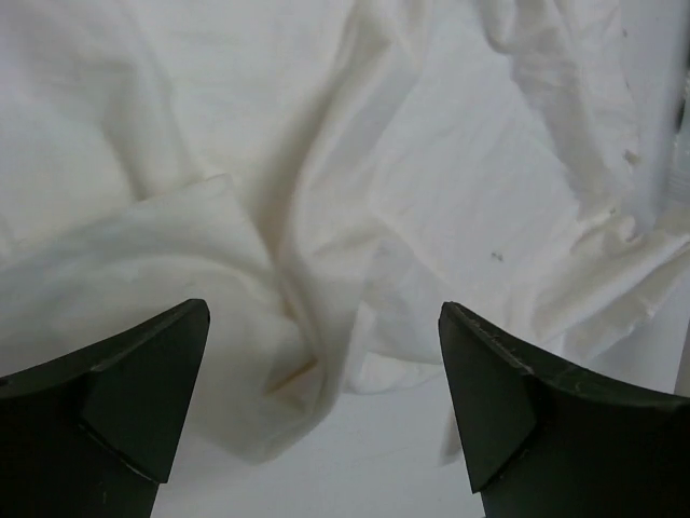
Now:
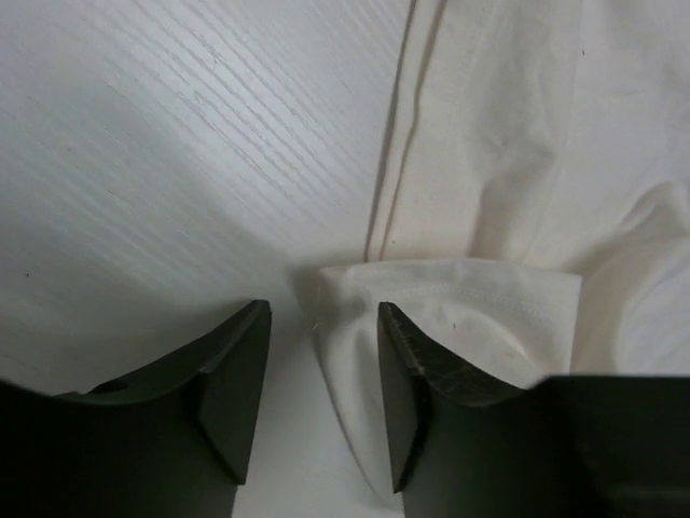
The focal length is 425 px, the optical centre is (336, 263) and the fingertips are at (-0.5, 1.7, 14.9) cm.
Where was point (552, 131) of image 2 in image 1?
[107, 40]
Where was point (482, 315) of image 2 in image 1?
[157, 257]
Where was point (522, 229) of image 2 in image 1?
[153, 155]
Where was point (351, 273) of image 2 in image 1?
out of view
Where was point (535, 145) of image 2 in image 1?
[105, 64]
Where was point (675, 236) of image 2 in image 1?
[377, 51]
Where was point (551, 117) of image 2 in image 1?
[98, 24]
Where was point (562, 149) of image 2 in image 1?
[139, 50]
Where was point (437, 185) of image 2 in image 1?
[29, 162]
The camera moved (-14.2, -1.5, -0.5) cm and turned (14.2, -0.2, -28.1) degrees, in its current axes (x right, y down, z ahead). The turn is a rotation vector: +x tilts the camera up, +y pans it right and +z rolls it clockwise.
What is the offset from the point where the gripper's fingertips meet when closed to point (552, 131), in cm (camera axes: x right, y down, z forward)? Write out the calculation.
Same point in image 1: (107, 40)
Lens distortion: small
Corrected for the turn = (107, 40) rotated by (-14.2, 0.2, 28.1) degrees = (228, 89)
Shift in x = 228 - 552 = -324 px
Pixels from centre = 228 - 336 = -108 px
Depth = (focal length × move right - pixels from centre × move ahead) / shift = (425 × (-14.2) - (-108) × (-0.5)) / (-324) = (-6035 - 54) / (-324) = -6089 / (-324) = 18.8 cm
Right of the camera ≈ 9.7 cm
Down from the camera ≈ -5.9 cm
From the fingertips = (right, down, depth) - fingertips = (9.7, -5.9, 18.8) - (-0.5, 1.7, 14.9) = (10.2, -7.6, 3.9) cm
Between the fingers? no
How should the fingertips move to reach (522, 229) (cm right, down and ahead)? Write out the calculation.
Same point in image 1: (153, 155)
Lens distortion: small
Corrected for the turn = (153, 155) rotated by (-14.2, 0.2, 28.1) degrees = (208, 190)
Shift in x = 208 - 522 = -314 px
Pixels from centre = 208 - 336 = -128 px
Depth = (focal length × move right - pixels from centre × move ahead) / shift = (425 × (-14.2) - (-128) × (-0.5)) / (-314) = (-6035 - 64) / (-314) = -6099 / (-314) = 19.4 cm
Right of the camera = (x - centre x) × depth / focal length = (522 - 336) × 19.4 / 425 = 8.5 cm
Down from the camera = (y - centre y) × depth / focal length = (229 - 263) × 19.4 / 425 = -1.6 cm
From the fingertips = (right, down, depth) - fingertips = (8.5, -1.6, 19.4) - (-0.5, 1.7, 14.9) = (9.0, -3.3, 4.5) cm
Between the fingers? no
